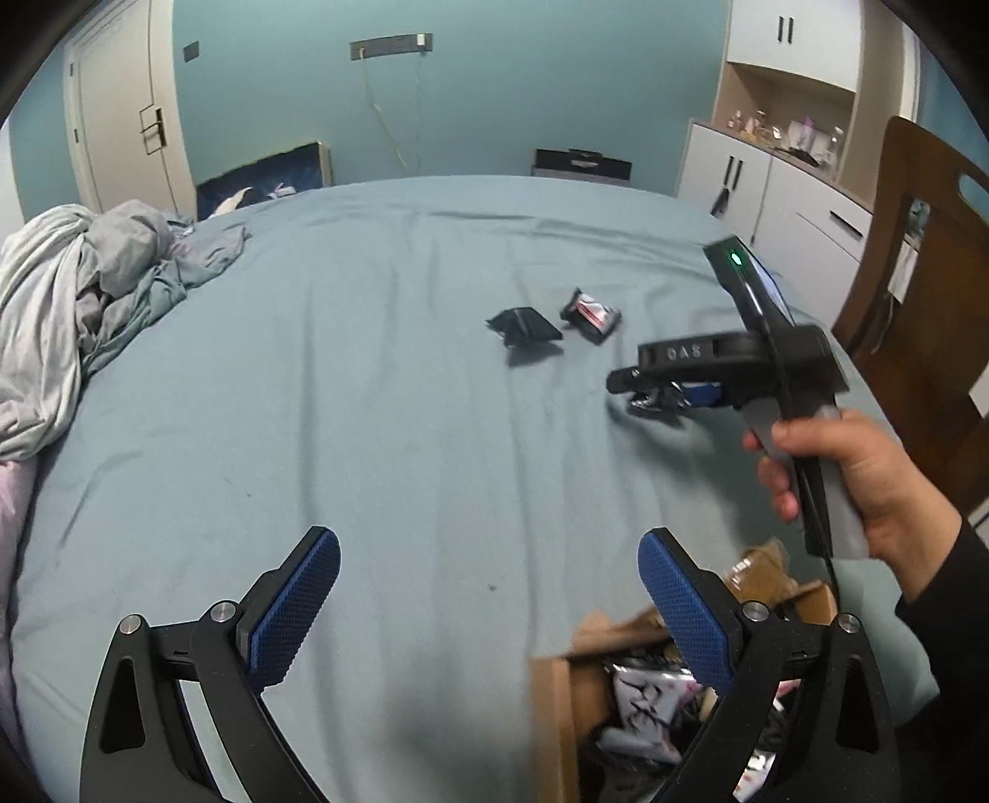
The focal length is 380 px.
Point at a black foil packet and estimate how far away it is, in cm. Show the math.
Position in the image: (585, 313)
Edge pixels: (569, 302), (612, 330)
Size in pixels = √((612 - 569)² + (330 - 302)²) = 51 px
Physical size ≈ 5.2 cm
Distance = focal length × physical size / size in pixels = 380 × 5.2 / 51 = 38.7 cm
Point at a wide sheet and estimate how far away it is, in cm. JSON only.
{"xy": [334, 383], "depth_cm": 31.9}
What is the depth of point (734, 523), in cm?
24.9
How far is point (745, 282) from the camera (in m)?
0.185
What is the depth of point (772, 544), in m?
0.136
